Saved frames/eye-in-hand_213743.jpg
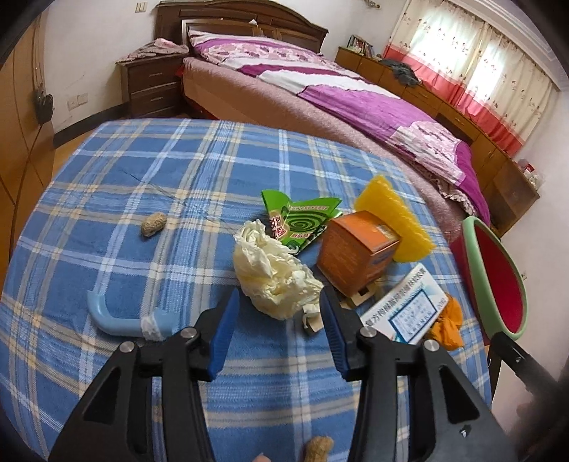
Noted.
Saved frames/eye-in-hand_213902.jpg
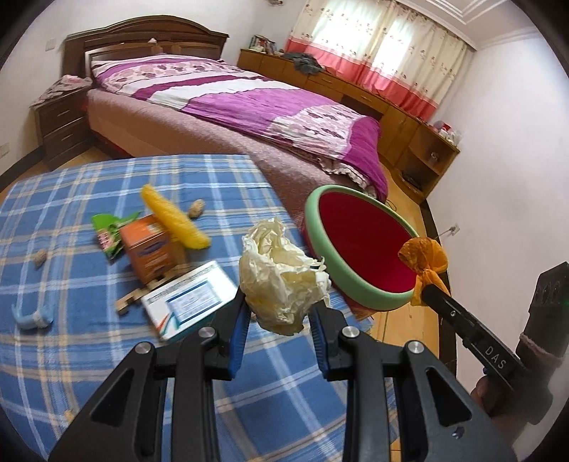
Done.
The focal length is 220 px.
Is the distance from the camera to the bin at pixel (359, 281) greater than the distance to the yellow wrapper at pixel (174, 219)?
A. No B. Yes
B
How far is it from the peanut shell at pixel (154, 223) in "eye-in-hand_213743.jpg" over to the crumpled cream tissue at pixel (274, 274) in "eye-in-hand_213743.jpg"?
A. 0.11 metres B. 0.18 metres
A
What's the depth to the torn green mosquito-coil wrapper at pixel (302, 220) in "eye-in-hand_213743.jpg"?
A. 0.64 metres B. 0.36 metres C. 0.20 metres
C
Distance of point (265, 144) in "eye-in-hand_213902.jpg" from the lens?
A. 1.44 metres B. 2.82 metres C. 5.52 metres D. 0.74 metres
D
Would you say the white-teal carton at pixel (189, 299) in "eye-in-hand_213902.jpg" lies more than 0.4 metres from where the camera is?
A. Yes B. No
B
